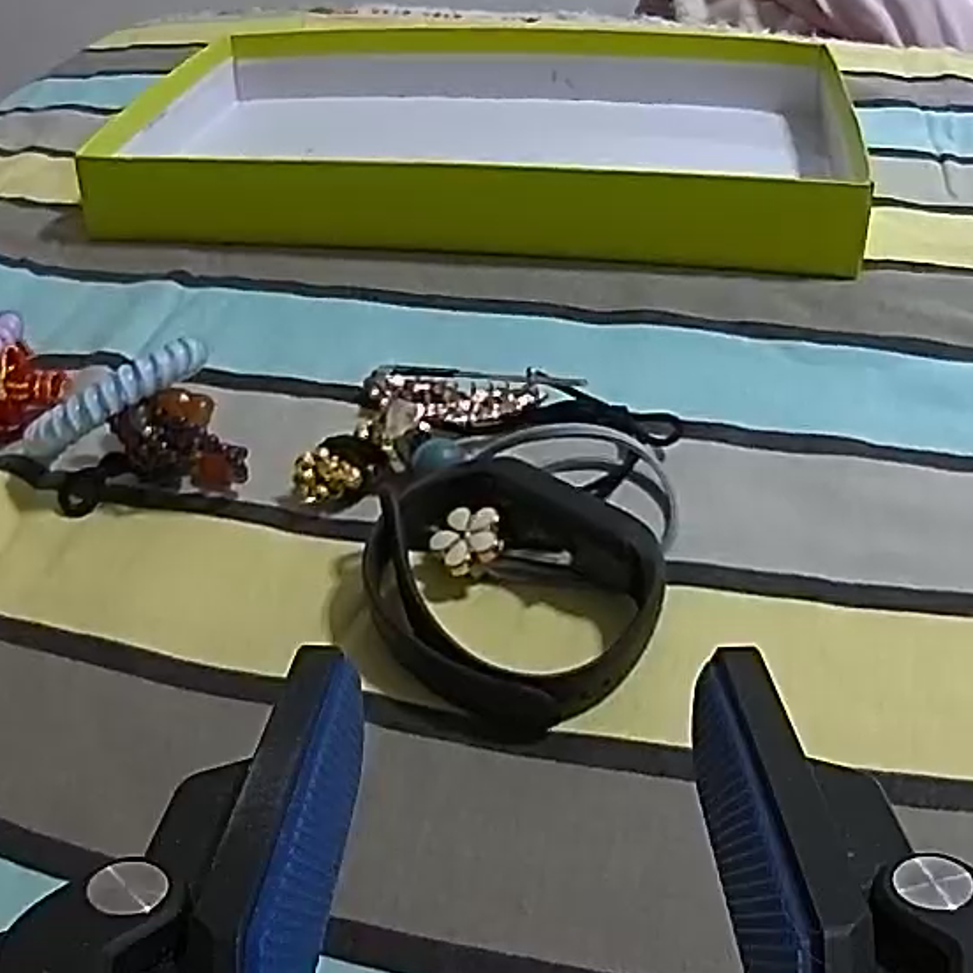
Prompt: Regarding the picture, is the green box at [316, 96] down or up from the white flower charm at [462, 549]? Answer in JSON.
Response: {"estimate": "up"}

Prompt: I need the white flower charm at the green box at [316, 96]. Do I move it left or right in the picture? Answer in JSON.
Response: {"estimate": "left"}

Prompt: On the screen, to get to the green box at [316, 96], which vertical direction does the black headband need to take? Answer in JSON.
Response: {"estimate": "up"}

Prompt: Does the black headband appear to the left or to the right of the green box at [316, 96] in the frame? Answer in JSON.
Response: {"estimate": "right"}

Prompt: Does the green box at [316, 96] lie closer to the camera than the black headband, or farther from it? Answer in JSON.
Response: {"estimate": "farther"}

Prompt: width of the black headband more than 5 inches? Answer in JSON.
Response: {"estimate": false}

